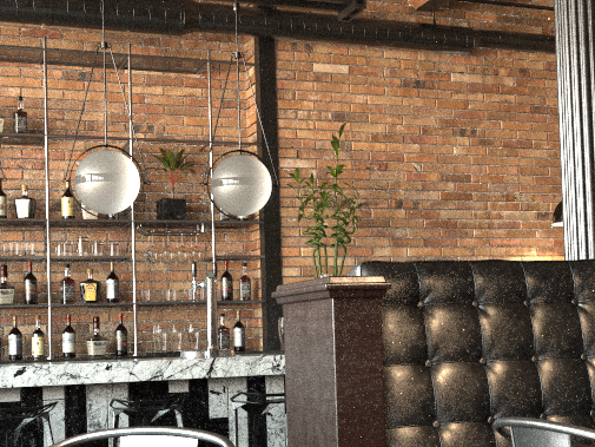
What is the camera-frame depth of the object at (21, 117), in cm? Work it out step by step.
Opposite edges: (19, 95), (20, 134)
Real size across the line of sight ~ 26.7 cm
Apparent size = sqrt((20 - 19)**2 + (134 - 95)**2) = 39 px
Focal length ~ 1040 px
Distance = focal length * real size / apparent size = 1040 * 26.7 / 39 = 712.0 cm
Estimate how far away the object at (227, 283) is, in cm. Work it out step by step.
Opposite edges: (226, 261), (227, 301)
Real size across the line of sight ~ 29.2 cm
Apparent size = sqrt((227 - 226)**2 + (301 - 261)**2) = 40 px
Distance = focal length * real size / apparent size = 1040 * 29.2 / 40 = 759.2 cm
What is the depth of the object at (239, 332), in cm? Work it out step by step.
Opposite edges: (238, 313), (239, 353)
Real size across the line of sight ~ 29.4 cm
Apparent size = sqrt((239 - 238)**2 + (353 - 313)**2) = 40 px
Distance = focal length * real size / apparent size = 1040 * 29.4 / 40 = 764.4 cm
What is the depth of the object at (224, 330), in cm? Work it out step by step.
Opposite edges: (224, 312), (224, 351)
Real size across the line of sight ~ 27.7 cm
Apparent size = 351 - 312 = 39 px
Distance = focal length * real size / apparent size = 1040 * 27.7 / 39 = 738.7 cm
